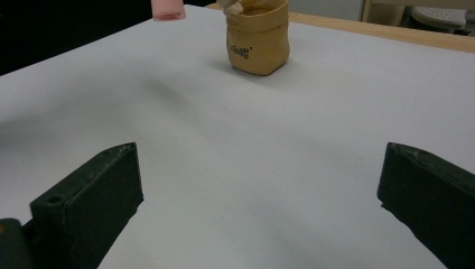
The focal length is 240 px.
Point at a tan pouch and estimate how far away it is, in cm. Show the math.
Pixel: (258, 27)
Endpoints: (226, 37), (287, 37)
Size in pixels = 287 - 226 = 61 px
Physical size: about 7.6 cm
Depth = focal length * physical size / size in pixels = 240 * 7.6 / 61 = 29.9 cm
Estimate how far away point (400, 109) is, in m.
0.231
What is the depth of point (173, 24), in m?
0.560
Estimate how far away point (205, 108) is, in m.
0.287
